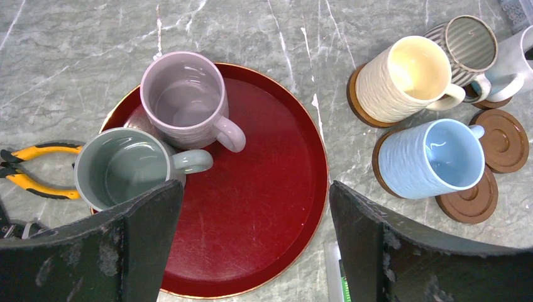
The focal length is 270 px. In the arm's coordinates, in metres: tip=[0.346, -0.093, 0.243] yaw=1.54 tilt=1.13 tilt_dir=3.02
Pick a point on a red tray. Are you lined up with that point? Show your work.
Red tray: at (254, 201)
Where the gripper would land if lowered vertically: (230, 203)
Gap right in the image ~ 0.032 m
Gap up in the image ~ 0.003 m
Image right, in the arm's axes = (cos(yaw), sin(yaw)) = (cos(1.54), sin(1.54)) = (0.031, 1.000)
Image up, in the arm's axes = (-sin(yaw), cos(yaw)) = (-1.000, 0.031)
Move = gap right * image right + gap up * image up = 0.032 * (0.031, 1.000) + 0.003 * (-1.000, 0.031) = (-0.002, 0.032) m
New position = tip + move = (0.346, -0.093) + (-0.002, 0.032) = (0.344, -0.061) m
Distance to move = sqrt((-0.002)**2 + 0.032**2) = 0.032 m
Lined up (within 0.02 m)? 0.032 >= 0.02, so no
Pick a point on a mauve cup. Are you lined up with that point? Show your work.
Mauve cup: at (183, 97)
Where the gripper would land if lowered vertically: (230, 203)
Gap right in the image ~ -0.070 m
Gap up in the image ~ 0.139 m
Image right, in the arm's axes = (cos(yaw), sin(yaw)) = (cos(1.54), sin(1.54)) = (0.031, 1.000)
Image up, in the arm's axes = (-sin(yaw), cos(yaw)) = (-1.000, 0.031)
Move = gap right * image right + gap up * image up = -0.070 * (0.031, 1.000) + 0.139 * (-1.000, 0.031) = (-0.141, -0.066) m
New position = tip + move = (0.346, -0.093) + (-0.141, -0.066) = (0.205, -0.159) m
Distance to move = sqrt((-0.141)**2 + (-0.066)**2) = 0.156 m
Lined up (within 0.02 m)? 0.156 >= 0.02, so no
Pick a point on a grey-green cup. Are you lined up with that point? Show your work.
Grey-green cup: at (126, 162)
Where the gripper would land if lowered vertically: (230, 203)
Gap right in the image ~ -0.134 m
Gap up in the image ~ 0.047 m
Image right, in the arm's axes = (cos(yaw), sin(yaw)) = (cos(1.54), sin(1.54)) = (0.031, 1.000)
Image up, in the arm's axes = (-sin(yaw), cos(yaw)) = (-1.000, 0.031)
Move = gap right * image right + gap up * image up = -0.134 * (0.031, 1.000) + 0.047 * (-1.000, 0.031) = (-0.051, -0.133) m
New position = tip + move = (0.346, -0.093) + (-0.051, -0.133) = (0.295, -0.226) m
Distance to move = sqrt((-0.051)**2 + (-0.133)**2) = 0.142 m
Lined up (within 0.02 m)? 0.142 >= 0.02, so no
